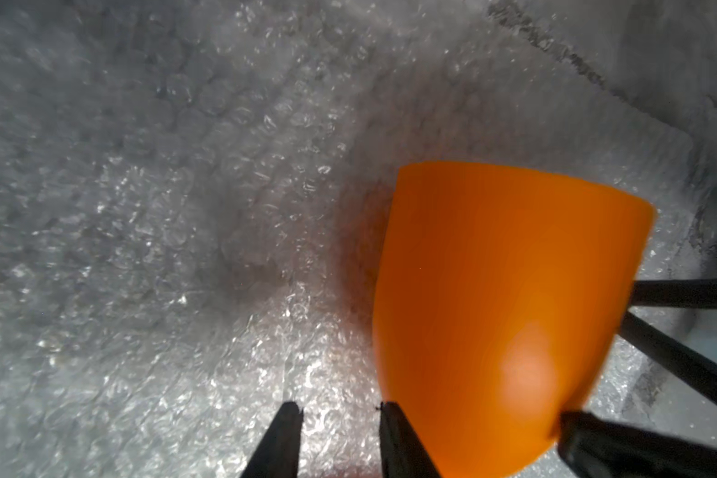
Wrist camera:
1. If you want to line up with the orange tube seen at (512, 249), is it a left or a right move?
Right.
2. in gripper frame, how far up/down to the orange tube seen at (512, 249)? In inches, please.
1.9 inches up.
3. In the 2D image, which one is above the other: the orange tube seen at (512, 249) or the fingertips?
The orange tube seen at (512, 249).
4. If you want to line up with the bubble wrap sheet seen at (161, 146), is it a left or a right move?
Left.
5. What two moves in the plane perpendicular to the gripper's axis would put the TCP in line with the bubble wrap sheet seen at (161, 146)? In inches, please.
2.7 inches to the left, 2.7 inches up.
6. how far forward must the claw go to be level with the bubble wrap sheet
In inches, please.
Approx. 2.2 inches.
